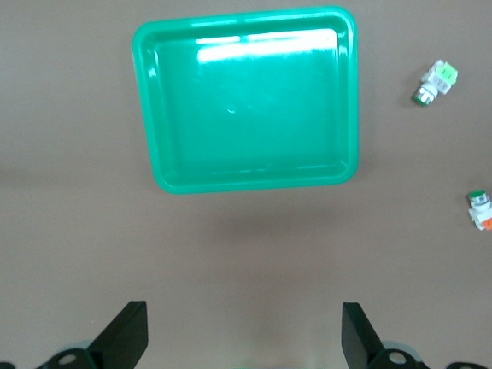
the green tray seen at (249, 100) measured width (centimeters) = 33
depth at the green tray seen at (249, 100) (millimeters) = 530
